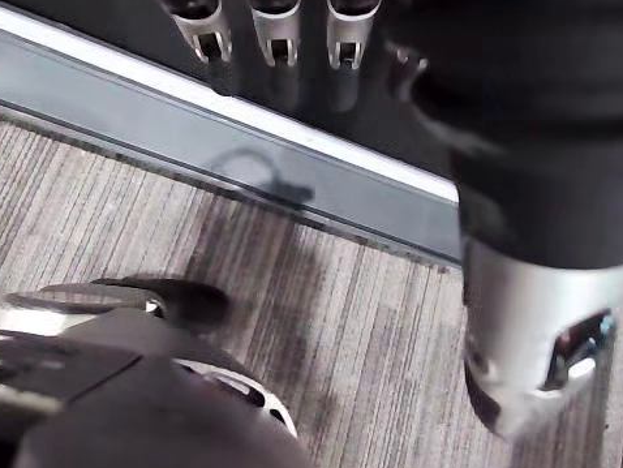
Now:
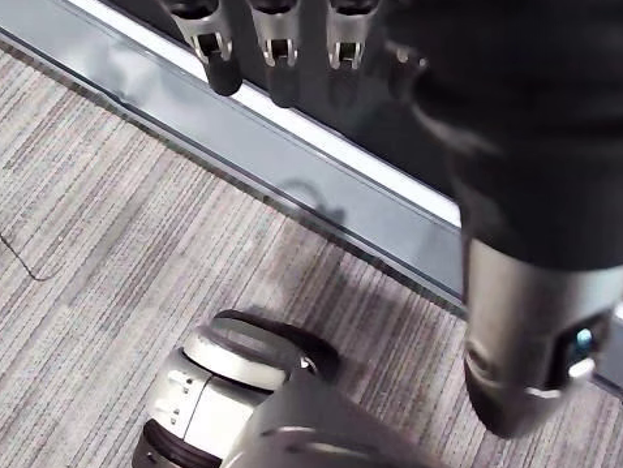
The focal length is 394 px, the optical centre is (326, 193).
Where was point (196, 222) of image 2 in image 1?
[40, 195]
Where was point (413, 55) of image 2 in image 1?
on the gripper
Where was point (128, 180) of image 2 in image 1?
out of view
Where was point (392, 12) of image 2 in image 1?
on the gripper
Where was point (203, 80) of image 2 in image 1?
out of view
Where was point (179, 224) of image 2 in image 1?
[19, 201]
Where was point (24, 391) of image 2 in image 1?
out of view
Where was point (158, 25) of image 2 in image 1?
out of view
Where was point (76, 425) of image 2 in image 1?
out of view
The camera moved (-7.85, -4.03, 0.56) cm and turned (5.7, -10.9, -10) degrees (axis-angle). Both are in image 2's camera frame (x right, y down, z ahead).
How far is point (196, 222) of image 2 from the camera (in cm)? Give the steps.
Match in image 1: (40, 195)
Lens distortion: small
Without the rotation = (40, 195) rotated by (-5.7, 10.9, 10) degrees = (142, 194)
Shift in x = 142 - 196 = -54 px
Pixels from centre = 142 - 326 = -184 px
Depth = (focal length * move right - pixels from centre * move ahead) / shift = (394 * (-7.85) - (-184) * 0.56) / (-54) = (-3092.9 - (-103.04)) / (-54) = -2989.86 / (-54) = 55.4 cm
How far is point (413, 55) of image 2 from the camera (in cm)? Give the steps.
Match in image 1: it moves with the camera, so can't triangulate
Depth by eye: about 7.3 cm
